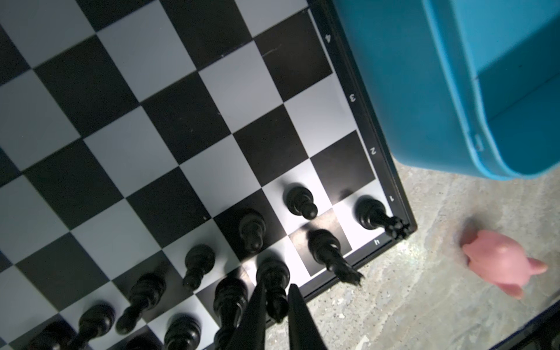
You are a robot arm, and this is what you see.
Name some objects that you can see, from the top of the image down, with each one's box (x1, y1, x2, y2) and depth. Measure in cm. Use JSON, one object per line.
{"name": "chessboard", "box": [0, 0, 416, 350], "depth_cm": 10.2}
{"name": "black chess piece", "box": [286, 186, 318, 220], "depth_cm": 10.5}
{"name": "black chess piece", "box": [355, 198, 411, 240], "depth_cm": 11.4}
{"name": "black chess piece", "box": [239, 211, 266, 253], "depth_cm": 10.3}
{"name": "black chess piece", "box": [308, 229, 363, 286], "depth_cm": 11.0}
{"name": "black chess piece", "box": [183, 244, 215, 292], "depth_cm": 10.3}
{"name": "black chess piece", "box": [256, 259, 290, 323], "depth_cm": 11.0}
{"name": "black chess piece", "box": [116, 274, 166, 335], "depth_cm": 10.4}
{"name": "black chess piece", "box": [214, 276, 248, 350], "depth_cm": 10.8}
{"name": "black chess piece", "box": [67, 304, 115, 350], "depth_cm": 10.3}
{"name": "black chess piece", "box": [164, 315, 201, 350], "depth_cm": 10.9}

